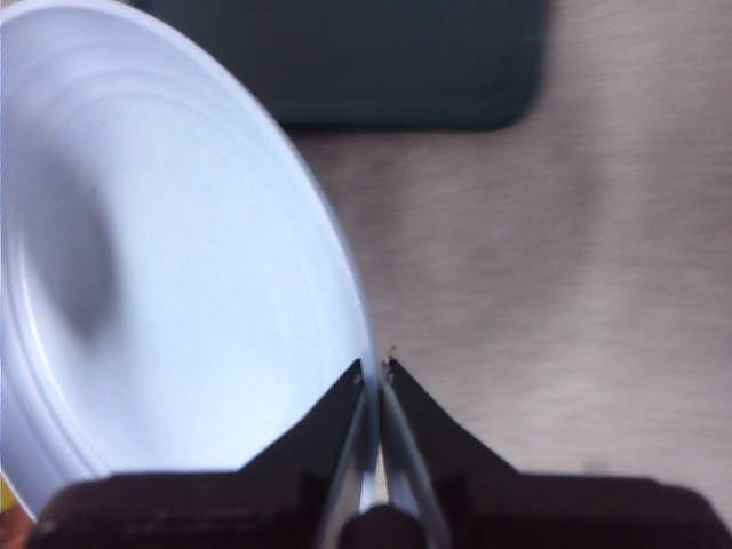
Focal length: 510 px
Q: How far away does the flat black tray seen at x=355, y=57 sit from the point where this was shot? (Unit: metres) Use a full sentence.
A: The range from the camera to the flat black tray seen at x=355, y=57 is 0.267 metres.
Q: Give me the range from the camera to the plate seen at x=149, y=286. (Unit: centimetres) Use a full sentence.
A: The plate seen at x=149, y=286 lies at roughly 18.3 centimetres from the camera.
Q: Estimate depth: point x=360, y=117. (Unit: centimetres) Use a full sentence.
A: Seen from the camera, point x=360, y=117 lies at a depth of 26.1 centimetres.
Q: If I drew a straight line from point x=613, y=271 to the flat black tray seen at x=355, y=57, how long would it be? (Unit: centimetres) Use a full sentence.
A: Measured in 3D, the distance from point x=613, y=271 to the flat black tray seen at x=355, y=57 is 16.4 centimetres.
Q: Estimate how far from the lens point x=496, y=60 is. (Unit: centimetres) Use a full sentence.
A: The estimated depth of point x=496, y=60 from the camera is 23.8 centimetres.
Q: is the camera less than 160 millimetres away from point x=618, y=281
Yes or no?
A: no
